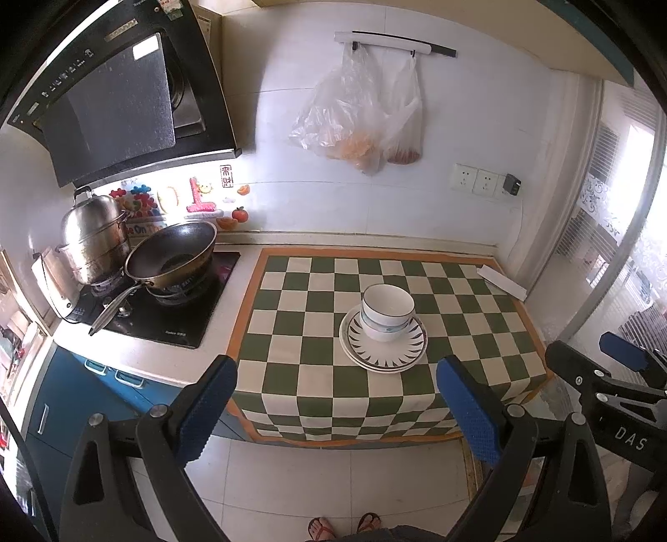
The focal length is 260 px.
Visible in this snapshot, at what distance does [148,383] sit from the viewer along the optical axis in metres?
0.526

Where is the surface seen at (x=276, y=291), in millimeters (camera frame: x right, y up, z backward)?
(-168, -25, -719)

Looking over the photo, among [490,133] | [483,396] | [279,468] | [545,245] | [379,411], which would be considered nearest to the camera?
[483,396]

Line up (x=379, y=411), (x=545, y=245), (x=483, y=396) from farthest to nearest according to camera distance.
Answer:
(x=545, y=245) → (x=379, y=411) → (x=483, y=396)

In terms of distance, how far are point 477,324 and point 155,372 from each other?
0.875 metres

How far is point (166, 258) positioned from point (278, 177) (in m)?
0.452

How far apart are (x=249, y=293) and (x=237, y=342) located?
6.90 inches

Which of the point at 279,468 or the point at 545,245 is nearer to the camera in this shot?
the point at 545,245

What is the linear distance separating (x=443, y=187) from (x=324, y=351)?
2.073 feet

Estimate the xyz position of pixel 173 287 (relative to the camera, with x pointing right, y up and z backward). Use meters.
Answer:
(-0.448, -0.012, -0.606)

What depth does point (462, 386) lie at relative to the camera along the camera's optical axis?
8.8 cm

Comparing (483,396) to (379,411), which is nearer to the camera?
(483,396)

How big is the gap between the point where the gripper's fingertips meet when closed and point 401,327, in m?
0.420

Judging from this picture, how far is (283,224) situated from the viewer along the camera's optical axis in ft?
2.830

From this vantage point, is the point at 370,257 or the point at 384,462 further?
the point at 384,462

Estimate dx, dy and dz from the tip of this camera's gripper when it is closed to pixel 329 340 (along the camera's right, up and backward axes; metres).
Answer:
(-0.013, -0.102, -0.472)

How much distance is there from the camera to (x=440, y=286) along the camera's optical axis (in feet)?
2.490

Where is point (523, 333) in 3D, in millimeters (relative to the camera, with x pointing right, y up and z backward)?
(575, -154, -615)

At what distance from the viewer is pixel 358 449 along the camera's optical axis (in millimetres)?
1016

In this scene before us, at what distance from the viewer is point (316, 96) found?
48.6cm

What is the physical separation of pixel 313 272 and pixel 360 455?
89.9cm

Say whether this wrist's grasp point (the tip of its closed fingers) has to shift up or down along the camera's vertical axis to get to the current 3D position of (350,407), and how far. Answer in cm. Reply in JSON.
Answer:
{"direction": "down", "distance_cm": 22.8}

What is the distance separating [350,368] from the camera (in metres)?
0.546

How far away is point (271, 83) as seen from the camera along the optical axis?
53.4 cm

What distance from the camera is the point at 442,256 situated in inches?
34.78

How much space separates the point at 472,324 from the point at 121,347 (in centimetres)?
101.2

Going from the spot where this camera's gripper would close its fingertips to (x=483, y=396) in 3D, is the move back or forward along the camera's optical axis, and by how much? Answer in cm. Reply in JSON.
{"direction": "back", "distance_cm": 5.3}
